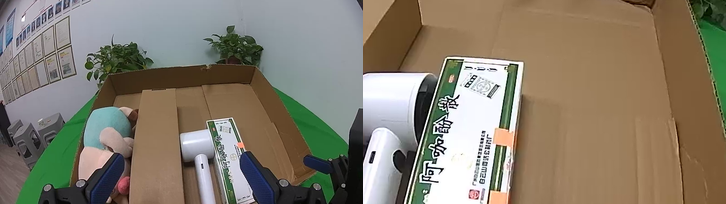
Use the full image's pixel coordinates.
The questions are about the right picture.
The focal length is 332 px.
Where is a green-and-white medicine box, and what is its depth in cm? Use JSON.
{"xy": [458, 173], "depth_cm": 20.1}
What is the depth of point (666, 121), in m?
0.27
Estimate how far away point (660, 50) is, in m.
0.32
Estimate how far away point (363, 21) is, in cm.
24.5
